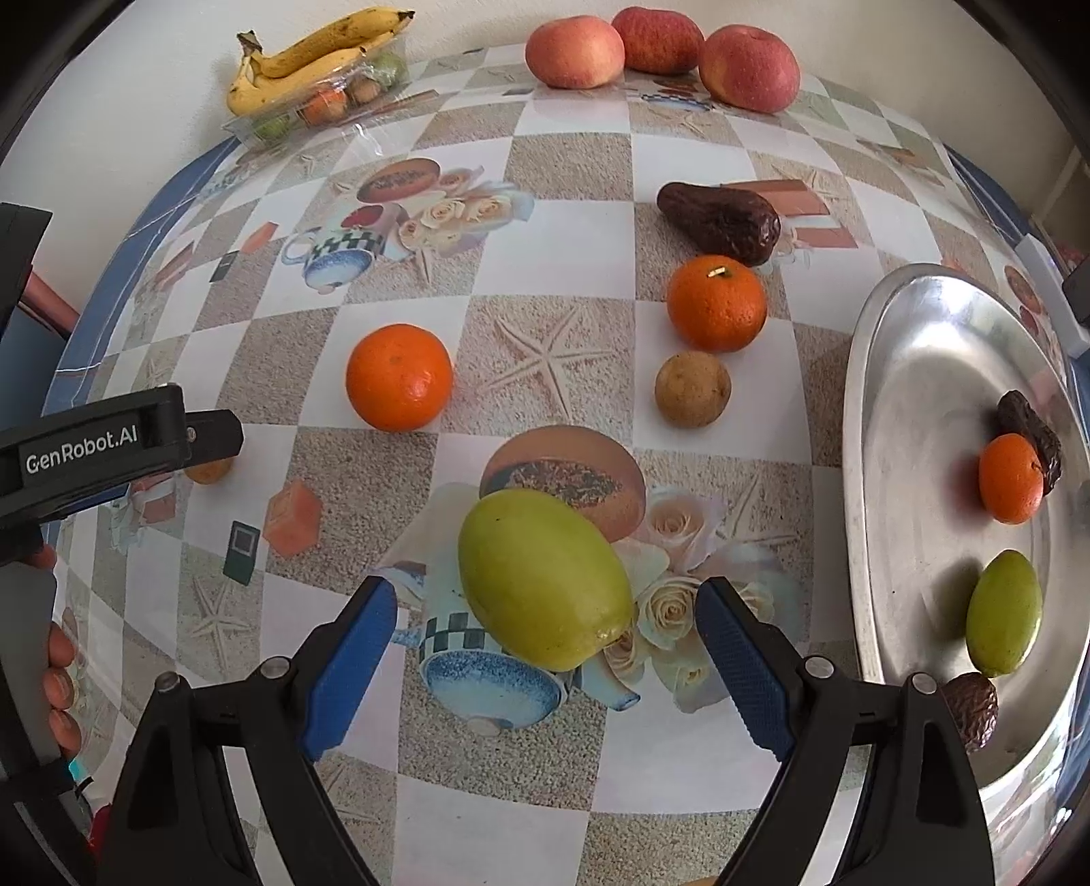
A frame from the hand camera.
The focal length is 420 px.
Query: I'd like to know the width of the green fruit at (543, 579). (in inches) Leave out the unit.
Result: 1.5
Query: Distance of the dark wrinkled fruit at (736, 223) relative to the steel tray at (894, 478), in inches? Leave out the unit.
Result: 4.5
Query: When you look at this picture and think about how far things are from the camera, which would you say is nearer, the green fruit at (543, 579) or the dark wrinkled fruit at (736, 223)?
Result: green fruit
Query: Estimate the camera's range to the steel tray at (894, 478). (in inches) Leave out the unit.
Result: 4.6
